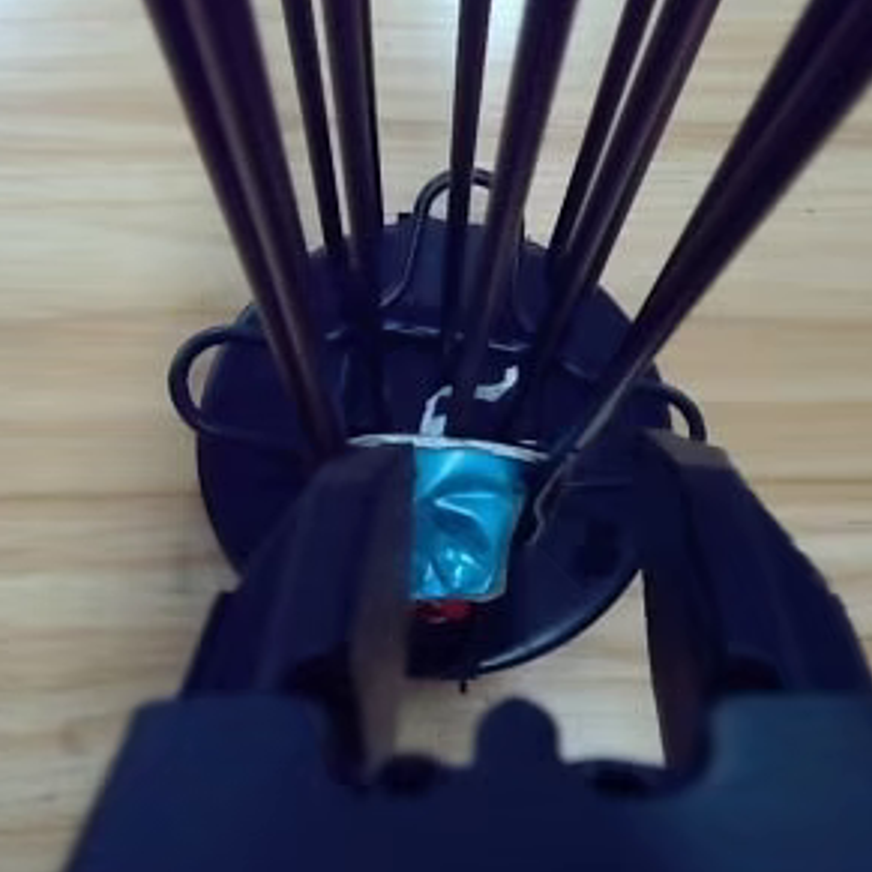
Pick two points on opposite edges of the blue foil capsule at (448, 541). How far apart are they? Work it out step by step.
Actual span: about 2.6 cm
Edge pixels: (442, 601), (460, 443)
Span in pixels = sqrt((460 - 442)^2 + (601 - 443)^2) = 159 px
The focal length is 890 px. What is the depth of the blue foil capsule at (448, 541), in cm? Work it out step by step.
Distance from the camera = focal length * actual span / span in pixels = 890 * 2.6 / 159 = 14.6 cm
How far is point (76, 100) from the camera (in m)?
0.224
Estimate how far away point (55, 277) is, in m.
0.214
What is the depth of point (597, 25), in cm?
24.9
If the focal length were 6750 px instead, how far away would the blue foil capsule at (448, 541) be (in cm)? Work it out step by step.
Distance from the camera = focal length * actual span / span in pixels = 6750 * 2.6 / 159 = 110.4 cm
